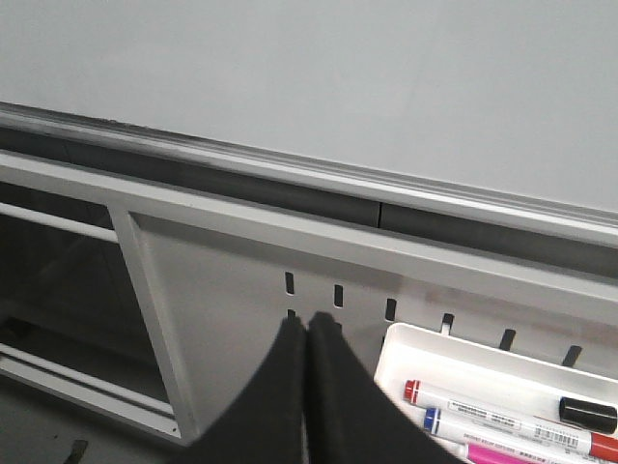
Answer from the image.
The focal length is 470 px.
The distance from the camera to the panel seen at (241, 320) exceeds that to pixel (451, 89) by 191 mm.
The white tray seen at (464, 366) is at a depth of 338 mm.
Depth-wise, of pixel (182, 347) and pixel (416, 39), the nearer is pixel (416, 39).
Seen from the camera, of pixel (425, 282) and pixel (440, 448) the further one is pixel (425, 282).
